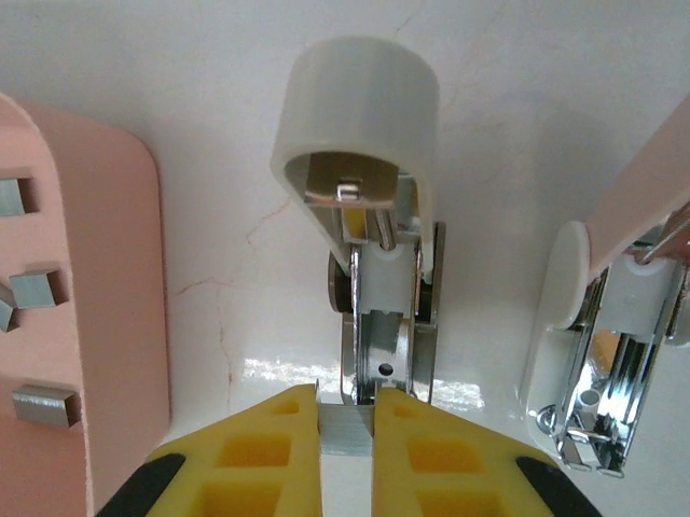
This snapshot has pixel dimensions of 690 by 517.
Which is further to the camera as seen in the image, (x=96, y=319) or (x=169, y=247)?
(x=169, y=247)

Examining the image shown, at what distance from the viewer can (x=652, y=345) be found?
3.65 inches

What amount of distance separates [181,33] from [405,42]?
0.066 m

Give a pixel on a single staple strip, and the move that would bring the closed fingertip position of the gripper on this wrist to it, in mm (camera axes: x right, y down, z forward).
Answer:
[345, 432], offset (-1, 2, -7)

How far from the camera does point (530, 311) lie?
117 millimetres

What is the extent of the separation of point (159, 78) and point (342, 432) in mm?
115

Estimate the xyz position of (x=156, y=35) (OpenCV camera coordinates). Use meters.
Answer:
(-0.056, -0.067, 0.126)

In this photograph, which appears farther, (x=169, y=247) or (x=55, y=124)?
(x=169, y=247)

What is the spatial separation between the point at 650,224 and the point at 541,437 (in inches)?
2.82

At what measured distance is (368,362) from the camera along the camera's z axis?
10.9 cm

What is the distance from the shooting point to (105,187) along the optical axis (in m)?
0.107

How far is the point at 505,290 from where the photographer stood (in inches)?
4.62

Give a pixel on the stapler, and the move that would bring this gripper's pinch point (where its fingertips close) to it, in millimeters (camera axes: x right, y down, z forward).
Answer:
[361,120], offset (1, -50, -44)

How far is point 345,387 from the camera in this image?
11.6cm

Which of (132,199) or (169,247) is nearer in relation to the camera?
(132,199)

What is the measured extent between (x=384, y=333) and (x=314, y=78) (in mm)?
69

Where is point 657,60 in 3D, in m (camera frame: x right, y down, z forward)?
(0.073, -0.046, 0.098)

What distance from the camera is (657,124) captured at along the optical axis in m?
0.101

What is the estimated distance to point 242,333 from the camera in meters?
0.140
